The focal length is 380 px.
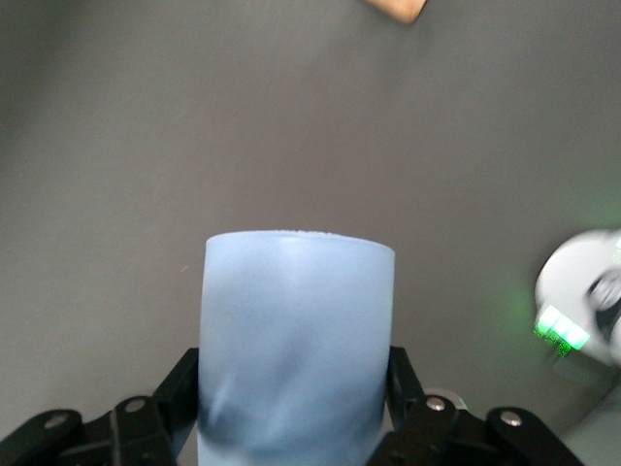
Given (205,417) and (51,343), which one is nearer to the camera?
(205,417)

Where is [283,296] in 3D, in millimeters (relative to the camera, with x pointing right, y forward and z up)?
(-8, 108, -18)

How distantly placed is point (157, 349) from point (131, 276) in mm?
137

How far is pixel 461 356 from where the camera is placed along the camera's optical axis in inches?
24.26

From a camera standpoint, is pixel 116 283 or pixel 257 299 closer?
pixel 257 299

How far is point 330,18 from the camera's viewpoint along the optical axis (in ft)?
1.579

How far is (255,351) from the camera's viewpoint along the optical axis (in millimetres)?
111

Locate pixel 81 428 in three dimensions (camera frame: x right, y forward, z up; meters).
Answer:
(-0.066, 0.106, -0.056)

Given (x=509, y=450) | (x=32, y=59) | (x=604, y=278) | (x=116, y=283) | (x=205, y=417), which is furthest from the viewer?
(x=116, y=283)

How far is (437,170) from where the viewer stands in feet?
1.745

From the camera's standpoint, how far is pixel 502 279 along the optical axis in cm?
57.4

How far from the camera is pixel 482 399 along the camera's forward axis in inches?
25.09

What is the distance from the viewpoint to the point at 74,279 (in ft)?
1.979

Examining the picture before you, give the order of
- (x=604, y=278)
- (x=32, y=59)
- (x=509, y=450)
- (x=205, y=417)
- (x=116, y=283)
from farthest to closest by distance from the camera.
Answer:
(x=116, y=283) → (x=32, y=59) → (x=604, y=278) → (x=205, y=417) → (x=509, y=450)

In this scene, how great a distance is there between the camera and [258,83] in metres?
0.508

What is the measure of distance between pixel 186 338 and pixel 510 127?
59.0 centimetres

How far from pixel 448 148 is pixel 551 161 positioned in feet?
0.480

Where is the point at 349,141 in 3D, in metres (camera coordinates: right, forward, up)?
(0.051, 0.525, 0.130)

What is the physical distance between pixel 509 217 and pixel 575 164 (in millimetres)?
112

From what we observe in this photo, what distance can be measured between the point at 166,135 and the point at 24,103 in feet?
0.673

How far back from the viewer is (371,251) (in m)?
0.120

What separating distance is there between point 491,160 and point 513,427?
496 mm

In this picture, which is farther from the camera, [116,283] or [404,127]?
[116,283]
